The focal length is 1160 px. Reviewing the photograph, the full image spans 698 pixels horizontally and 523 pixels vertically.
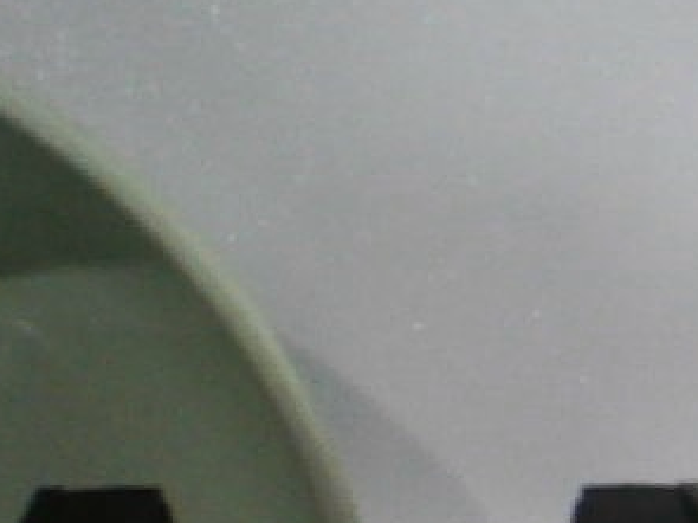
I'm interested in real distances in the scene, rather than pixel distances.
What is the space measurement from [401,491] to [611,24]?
72 millimetres

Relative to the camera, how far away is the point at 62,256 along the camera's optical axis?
15.9cm

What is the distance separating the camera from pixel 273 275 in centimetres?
16.5

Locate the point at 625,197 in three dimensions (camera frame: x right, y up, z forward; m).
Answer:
(0.039, 0.009, 0.164)

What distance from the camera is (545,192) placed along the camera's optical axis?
0.16 metres

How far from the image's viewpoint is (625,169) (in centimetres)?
16.4

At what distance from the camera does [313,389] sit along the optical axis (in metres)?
0.17

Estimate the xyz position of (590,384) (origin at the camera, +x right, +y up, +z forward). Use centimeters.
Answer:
(3.4, -1.7, 16.5)

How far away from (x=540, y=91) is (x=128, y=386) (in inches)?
2.78

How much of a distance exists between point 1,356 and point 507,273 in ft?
0.23

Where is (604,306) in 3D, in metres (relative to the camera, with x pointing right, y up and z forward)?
(0.036, -0.006, 0.164)

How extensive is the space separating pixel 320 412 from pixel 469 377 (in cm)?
2.2

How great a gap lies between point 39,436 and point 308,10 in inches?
2.75

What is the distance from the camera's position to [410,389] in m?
0.17

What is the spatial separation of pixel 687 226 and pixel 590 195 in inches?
0.56

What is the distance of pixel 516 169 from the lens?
16.4 centimetres

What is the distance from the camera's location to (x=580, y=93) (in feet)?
0.54

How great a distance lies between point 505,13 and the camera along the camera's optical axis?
16.4 cm
